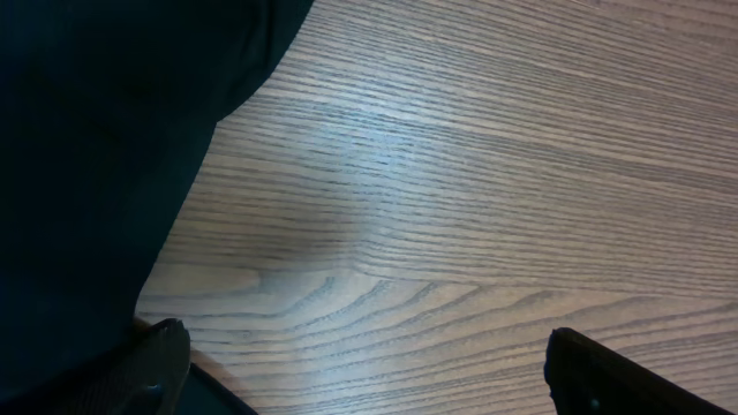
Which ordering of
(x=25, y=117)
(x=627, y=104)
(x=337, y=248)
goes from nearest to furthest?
(x=25, y=117), (x=337, y=248), (x=627, y=104)

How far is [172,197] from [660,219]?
12.18 inches

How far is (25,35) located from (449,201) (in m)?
0.201

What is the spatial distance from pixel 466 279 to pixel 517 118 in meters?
0.101

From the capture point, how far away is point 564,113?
22.4 cm

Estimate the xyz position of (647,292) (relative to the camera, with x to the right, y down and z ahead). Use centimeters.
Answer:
(20.4, 6.2, 27.3)

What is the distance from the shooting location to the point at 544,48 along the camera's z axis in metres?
0.212

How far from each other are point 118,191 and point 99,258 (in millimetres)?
32

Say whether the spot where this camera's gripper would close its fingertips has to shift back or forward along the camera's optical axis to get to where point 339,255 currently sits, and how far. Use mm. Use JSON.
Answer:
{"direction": "forward", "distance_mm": 112}

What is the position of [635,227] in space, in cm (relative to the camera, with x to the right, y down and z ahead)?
(18.4, 1.3, 25.7)

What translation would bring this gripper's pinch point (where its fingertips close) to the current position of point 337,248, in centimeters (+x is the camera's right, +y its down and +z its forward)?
(-1.7, -1.2, 11.0)

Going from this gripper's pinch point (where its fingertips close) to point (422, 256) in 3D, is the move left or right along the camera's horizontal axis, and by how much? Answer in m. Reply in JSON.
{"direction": "right", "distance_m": 0.031}

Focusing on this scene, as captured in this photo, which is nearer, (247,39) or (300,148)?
(247,39)

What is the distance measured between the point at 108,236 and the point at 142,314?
0.045 metres

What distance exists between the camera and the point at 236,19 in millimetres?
164

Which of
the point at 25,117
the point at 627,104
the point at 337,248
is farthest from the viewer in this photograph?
the point at 627,104

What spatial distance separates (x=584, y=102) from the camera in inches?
8.90

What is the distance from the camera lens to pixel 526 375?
260mm

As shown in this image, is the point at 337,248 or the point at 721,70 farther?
the point at 721,70

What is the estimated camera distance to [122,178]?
16.4cm

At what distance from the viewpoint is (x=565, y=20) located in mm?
212

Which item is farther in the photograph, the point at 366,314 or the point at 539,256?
the point at 539,256

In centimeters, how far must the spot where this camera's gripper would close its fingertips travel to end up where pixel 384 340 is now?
13.8

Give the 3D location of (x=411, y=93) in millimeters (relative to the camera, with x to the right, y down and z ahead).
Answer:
(21, -61, 199)

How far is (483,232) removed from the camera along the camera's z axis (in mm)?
227

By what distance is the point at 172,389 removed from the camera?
0.088 metres

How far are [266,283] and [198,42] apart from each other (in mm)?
120
